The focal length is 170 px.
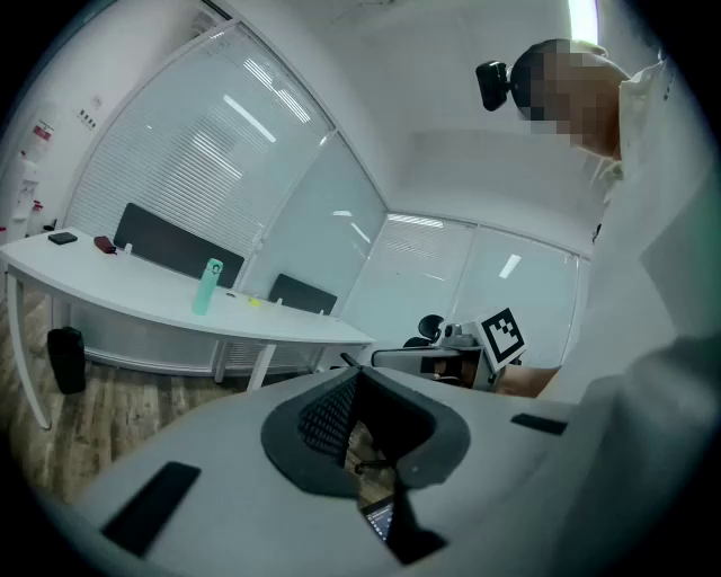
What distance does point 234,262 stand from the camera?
3.193 ft

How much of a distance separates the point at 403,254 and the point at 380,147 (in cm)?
136.0

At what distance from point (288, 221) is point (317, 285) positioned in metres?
0.682

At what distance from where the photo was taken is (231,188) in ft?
2.716

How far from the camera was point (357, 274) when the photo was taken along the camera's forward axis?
2.162m

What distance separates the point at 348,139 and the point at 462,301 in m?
1.940

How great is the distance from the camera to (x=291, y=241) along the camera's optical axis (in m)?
1.305

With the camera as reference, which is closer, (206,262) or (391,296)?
(206,262)

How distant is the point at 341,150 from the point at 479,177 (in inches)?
72.34

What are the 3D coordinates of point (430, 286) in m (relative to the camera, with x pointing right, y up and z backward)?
(0.744, -0.005, -1.722)

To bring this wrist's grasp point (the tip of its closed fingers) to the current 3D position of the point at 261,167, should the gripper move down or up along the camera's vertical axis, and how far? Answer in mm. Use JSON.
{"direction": "up", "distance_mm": 865}

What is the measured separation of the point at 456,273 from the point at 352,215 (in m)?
1.267

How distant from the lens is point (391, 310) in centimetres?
185.0

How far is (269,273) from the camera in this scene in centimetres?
123.8

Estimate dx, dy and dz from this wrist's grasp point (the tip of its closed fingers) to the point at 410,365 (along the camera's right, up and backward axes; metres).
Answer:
(0.045, -0.031, -0.056)

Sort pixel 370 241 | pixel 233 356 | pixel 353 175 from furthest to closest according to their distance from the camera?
pixel 370 241, pixel 353 175, pixel 233 356

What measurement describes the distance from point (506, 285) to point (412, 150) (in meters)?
2.495

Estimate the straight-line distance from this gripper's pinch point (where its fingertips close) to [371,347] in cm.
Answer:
179.2

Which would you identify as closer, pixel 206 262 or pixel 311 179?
pixel 206 262

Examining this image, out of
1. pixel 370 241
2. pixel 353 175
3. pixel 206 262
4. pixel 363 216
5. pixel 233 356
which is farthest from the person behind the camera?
pixel 370 241

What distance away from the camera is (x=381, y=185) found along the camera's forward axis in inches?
77.07

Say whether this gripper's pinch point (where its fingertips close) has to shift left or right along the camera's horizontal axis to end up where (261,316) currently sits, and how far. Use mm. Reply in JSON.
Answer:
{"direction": "left", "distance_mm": 584}

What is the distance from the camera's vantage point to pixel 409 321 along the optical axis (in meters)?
1.726

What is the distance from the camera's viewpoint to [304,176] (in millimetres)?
1193

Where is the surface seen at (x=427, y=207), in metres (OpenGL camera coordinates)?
(0.860, 1.010, -1.990)

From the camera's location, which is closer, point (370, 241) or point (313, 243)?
point (313, 243)

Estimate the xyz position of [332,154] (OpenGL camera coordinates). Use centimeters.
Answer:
(-25.1, 119.7, -131.2)
